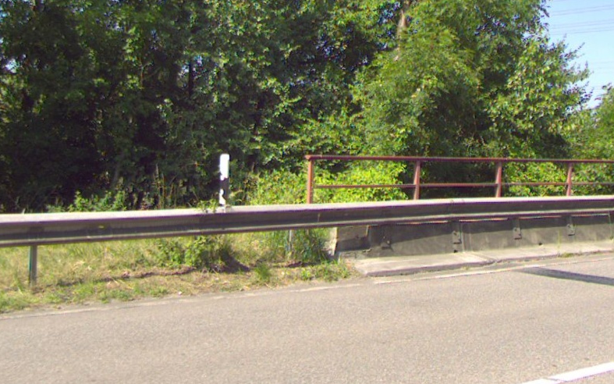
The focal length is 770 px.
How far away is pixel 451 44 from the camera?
58.1 feet

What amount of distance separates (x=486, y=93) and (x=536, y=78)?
227 cm

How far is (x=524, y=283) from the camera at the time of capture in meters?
8.95

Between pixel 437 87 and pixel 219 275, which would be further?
pixel 437 87

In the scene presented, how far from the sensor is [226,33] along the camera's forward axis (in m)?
17.7

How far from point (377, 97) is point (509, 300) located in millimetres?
10594

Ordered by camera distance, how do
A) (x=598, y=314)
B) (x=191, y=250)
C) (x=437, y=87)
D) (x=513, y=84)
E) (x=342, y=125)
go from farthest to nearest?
(x=342, y=125)
(x=513, y=84)
(x=437, y=87)
(x=191, y=250)
(x=598, y=314)

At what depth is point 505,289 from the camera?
8.45m

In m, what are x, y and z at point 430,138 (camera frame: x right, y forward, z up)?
(2.40, 15.29, 1.01)

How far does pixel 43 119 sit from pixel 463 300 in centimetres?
1264

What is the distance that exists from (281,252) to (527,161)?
870cm

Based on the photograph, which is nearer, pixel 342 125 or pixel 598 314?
pixel 598 314

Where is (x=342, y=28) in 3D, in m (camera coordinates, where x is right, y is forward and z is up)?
(0.94, 20.73, 4.26)

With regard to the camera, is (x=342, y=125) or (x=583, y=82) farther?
(x=583, y=82)

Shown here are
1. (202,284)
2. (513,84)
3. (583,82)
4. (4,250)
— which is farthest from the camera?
(583,82)

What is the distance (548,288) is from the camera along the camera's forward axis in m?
8.74

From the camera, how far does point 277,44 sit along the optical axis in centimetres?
2003

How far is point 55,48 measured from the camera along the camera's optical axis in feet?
56.6

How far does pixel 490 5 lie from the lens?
1786 cm

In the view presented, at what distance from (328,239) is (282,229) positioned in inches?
25.2

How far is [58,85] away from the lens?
16480 mm

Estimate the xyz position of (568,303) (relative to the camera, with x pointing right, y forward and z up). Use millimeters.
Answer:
(2591, 7979, -1057)

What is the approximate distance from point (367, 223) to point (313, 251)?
33.0 inches
